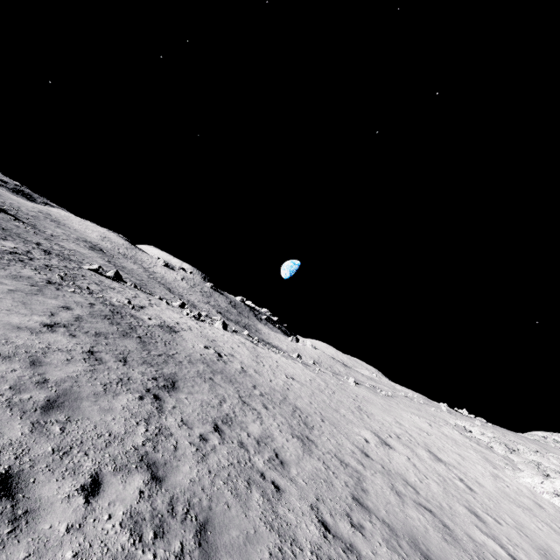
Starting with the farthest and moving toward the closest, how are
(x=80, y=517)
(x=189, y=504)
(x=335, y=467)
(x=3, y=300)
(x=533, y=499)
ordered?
(x=533, y=499)
(x=3, y=300)
(x=335, y=467)
(x=189, y=504)
(x=80, y=517)

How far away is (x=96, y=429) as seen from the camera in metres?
5.61

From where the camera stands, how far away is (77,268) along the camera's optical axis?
3095cm

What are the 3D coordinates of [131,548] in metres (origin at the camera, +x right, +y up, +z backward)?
(-1.97, -3.56, -3.72)

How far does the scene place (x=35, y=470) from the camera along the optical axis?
4.12 meters

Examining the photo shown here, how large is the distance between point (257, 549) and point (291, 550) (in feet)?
2.51

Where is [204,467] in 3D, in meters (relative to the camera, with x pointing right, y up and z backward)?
(-1.65, -4.09, -6.10)

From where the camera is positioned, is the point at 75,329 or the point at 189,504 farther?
the point at 75,329

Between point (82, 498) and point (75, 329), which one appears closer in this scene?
point (82, 498)

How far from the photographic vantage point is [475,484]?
12.6 meters

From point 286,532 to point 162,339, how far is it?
11680 millimetres

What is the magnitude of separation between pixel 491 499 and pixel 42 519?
15.7m

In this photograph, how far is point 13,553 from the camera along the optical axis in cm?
306

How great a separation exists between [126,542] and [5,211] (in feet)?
240

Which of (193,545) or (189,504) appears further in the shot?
(189,504)

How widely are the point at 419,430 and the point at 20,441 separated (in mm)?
20035

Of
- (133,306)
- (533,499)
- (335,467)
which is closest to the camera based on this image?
(335,467)

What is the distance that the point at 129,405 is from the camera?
23.1 feet

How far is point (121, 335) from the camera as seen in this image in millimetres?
12344

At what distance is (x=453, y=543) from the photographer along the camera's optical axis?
7746mm

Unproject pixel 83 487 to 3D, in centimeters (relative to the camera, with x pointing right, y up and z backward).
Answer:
(-297, -314, -423)

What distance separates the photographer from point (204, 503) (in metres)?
5.10

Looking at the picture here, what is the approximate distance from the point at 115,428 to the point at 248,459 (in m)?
3.36
